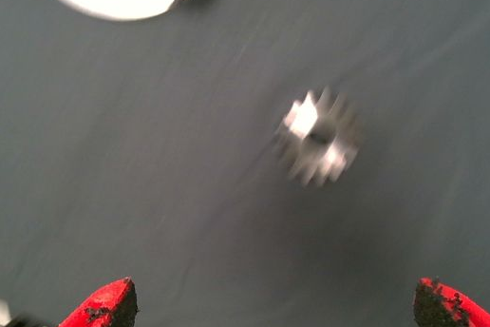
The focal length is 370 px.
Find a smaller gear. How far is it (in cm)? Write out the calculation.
Location: (315, 136)
Endpoints: (305, 97), (333, 180)
Apparent size = √((333 - 305)² + (180 - 97)²) = 88 px
Real size ≈ 6.0 cm
Distance from the camera = focal length × real size / apparent size = 370 × 6.0 / 88 = 25.2 cm
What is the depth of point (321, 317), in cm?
29.2
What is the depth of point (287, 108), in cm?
24.1
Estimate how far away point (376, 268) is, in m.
0.276
